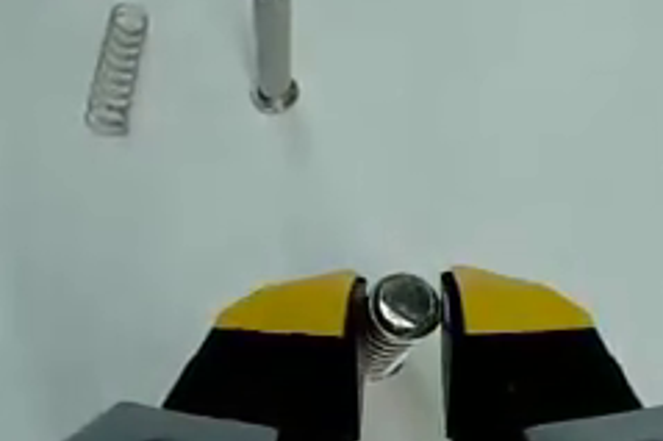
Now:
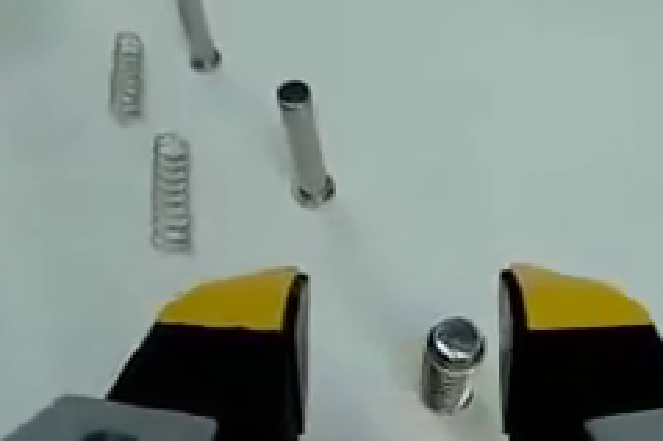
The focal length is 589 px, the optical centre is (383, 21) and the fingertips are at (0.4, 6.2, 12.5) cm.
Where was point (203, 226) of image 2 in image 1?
[145, 110]
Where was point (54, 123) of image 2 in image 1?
out of view
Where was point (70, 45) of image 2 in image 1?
out of view
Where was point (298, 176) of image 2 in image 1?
[259, 74]
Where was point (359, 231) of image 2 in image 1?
[312, 142]
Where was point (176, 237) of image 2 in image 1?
[113, 118]
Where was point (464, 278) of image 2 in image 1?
[415, 225]
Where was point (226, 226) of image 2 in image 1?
[168, 114]
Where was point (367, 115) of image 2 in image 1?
[344, 18]
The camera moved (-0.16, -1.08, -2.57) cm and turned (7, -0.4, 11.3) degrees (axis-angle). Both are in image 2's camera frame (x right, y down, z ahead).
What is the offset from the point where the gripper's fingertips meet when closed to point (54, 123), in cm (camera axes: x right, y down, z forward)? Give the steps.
Same point in image 1: out of view, so can't triangulate
Estimated depth ~ 26.0 cm
Right of the camera ~ -16.6 cm
Down from the camera ~ 5.1 cm
Offset = (right, down, depth) - fingertips = (-16.6, 5.1, 26.0) - (0.4, 6.2, 12.5) = (-17.0, -1.1, 13.5) cm
If I closed now, would that point be between the fingertips? no
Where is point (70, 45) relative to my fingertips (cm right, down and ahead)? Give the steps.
Same point in image 1: out of view, so can't triangulate
Estimated depth ~ 30.9 cm
Right of the camera ~ -18.2 cm
Down from the camera ~ 1.4 cm
Offset = (right, down, depth) - fingertips = (-18.2, 1.4, 30.9) - (0.4, 6.2, 12.5) = (-18.6, -4.8, 18.4) cm
If I closed now, would that point be between the fingertips? no
